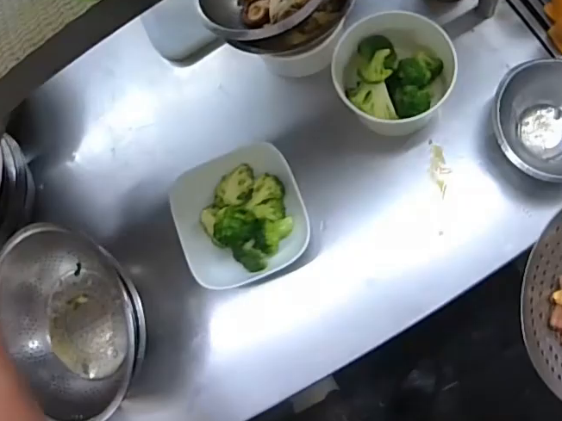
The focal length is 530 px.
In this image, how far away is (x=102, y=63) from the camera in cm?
72.9

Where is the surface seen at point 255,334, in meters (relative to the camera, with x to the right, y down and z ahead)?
(-0.034, 0.150, 0.633)

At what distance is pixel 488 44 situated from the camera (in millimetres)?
636

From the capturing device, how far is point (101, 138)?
719mm

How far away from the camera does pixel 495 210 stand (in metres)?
0.584

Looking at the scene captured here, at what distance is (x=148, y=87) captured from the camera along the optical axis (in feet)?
2.336

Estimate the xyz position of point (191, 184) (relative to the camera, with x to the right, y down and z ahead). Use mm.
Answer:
(-107, -29, 625)

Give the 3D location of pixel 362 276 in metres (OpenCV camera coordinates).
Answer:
(0.093, 0.077, 0.608)

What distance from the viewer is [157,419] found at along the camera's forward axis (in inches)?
24.75

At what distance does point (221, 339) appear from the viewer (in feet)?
2.119

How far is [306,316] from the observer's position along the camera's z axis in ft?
2.027

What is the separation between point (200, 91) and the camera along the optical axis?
693 mm
